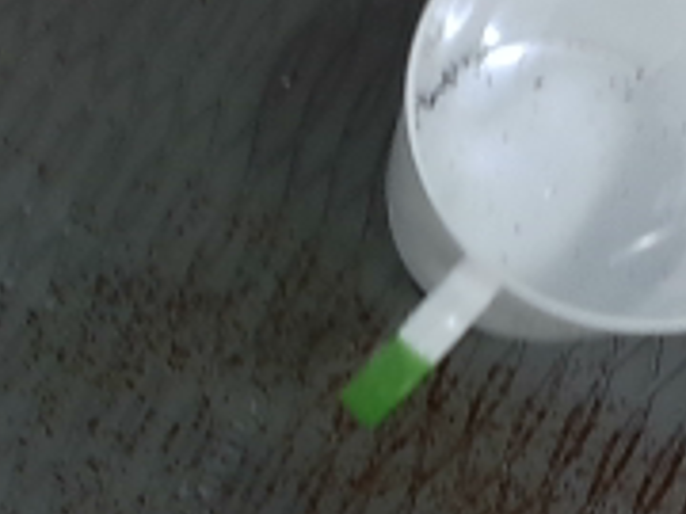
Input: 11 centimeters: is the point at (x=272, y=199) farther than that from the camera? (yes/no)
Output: Yes
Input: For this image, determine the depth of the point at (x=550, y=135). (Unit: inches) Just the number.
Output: 9.9
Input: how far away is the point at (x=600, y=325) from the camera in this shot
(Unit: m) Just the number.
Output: 0.176
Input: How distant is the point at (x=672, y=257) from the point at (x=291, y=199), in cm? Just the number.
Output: 8.1
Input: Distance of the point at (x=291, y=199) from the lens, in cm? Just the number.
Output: 25.9
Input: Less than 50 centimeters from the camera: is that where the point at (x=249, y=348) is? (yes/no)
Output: Yes
